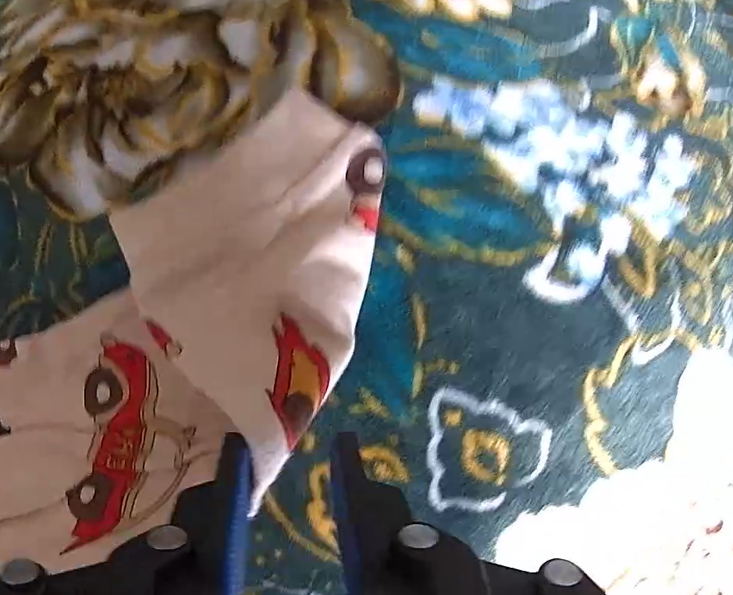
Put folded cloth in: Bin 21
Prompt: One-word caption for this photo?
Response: Fabric

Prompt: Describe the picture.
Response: An open black and blue gripper reaches toward a pale pink cloth printed with red vehicles, lying folded on a dark teal floral blanket.

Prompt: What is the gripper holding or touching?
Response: The gripper's jaws are open beside a folded pale cloth, and it doesn't appear to be gripping anything.

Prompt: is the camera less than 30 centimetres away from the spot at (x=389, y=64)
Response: Yes.

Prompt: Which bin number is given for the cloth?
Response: The cloth should go in bin 21.

